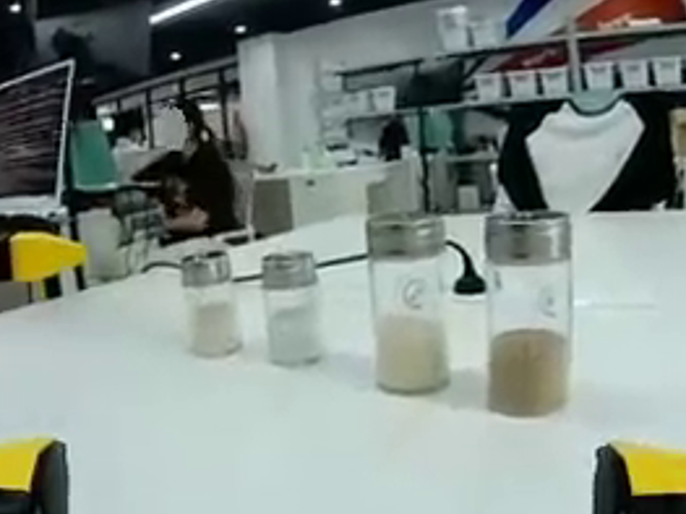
> Is the breadth of the seasoning bottle seen at column 402, row 241 smaller than 8 cm?
A: Yes
B: No
A
